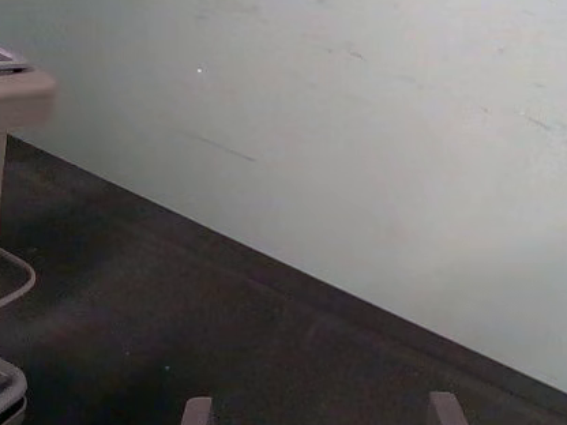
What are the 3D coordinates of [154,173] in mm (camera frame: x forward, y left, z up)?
(807, 193, 58)

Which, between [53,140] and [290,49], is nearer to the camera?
[290,49]

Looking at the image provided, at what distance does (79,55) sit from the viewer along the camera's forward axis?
775 millimetres

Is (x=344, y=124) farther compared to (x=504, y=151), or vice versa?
(x=344, y=124)

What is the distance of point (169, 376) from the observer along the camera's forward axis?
0.30 metres

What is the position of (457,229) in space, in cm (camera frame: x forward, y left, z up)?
(69.6, -22.5, -2.2)

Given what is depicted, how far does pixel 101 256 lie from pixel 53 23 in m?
0.54

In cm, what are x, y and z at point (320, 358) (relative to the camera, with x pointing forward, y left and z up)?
(34.9, -2.4, -9.5)

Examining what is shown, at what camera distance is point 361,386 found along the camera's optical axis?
13.29 inches

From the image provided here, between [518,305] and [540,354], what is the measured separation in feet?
0.26

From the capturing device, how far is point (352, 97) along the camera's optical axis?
677 millimetres

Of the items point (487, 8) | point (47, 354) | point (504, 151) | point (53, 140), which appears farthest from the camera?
point (53, 140)

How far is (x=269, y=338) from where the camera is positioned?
352mm

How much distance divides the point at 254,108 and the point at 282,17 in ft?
0.40

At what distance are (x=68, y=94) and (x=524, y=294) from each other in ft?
2.32

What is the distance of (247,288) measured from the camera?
0.39m

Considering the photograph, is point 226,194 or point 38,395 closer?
point 38,395

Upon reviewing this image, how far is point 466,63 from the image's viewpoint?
2.046 feet

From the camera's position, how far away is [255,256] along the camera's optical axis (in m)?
0.43

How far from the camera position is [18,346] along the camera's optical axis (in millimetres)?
286

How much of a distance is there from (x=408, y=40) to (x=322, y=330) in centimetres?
40.4

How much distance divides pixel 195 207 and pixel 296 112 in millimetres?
218

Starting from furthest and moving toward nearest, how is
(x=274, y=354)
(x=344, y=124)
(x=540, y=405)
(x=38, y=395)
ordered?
(x=344, y=124)
(x=540, y=405)
(x=274, y=354)
(x=38, y=395)
